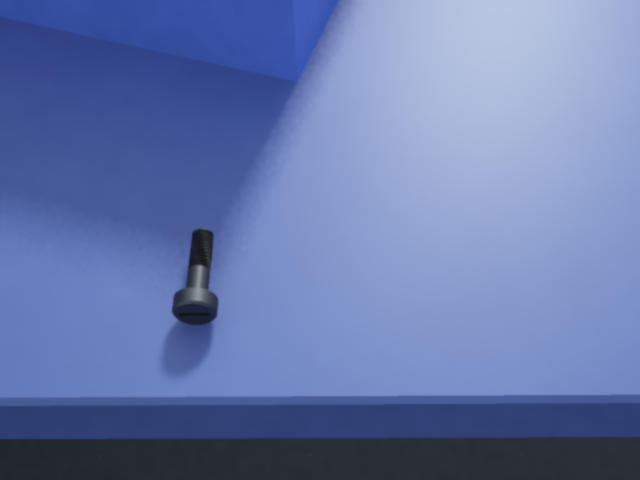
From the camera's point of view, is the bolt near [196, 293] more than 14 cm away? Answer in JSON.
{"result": true}
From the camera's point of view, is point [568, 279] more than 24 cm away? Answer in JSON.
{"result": true}
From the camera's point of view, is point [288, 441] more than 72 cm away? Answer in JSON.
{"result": true}
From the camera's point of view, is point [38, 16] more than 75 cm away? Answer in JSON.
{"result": false}
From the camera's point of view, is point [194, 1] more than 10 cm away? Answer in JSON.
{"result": true}
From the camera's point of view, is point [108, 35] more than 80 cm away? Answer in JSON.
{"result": false}
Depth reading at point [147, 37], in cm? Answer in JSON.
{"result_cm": 37.6}
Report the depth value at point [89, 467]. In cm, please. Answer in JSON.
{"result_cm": 113.8}
